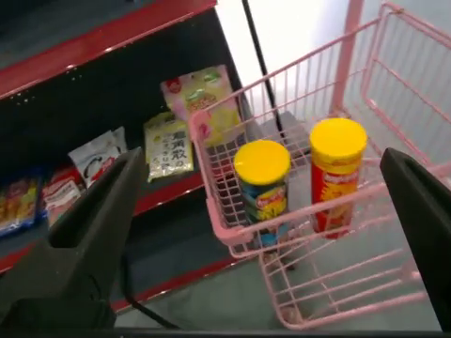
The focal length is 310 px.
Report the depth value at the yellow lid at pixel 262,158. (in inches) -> around 15.0 inches
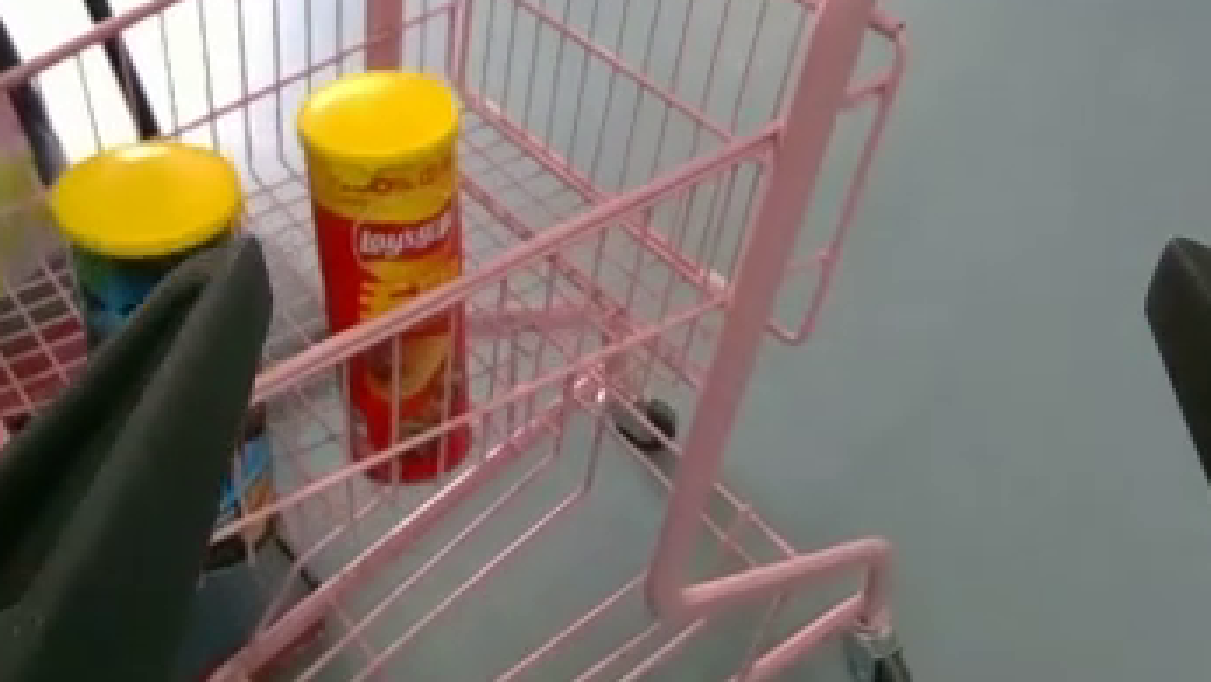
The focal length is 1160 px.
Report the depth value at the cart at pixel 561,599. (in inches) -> around 43.6 inches
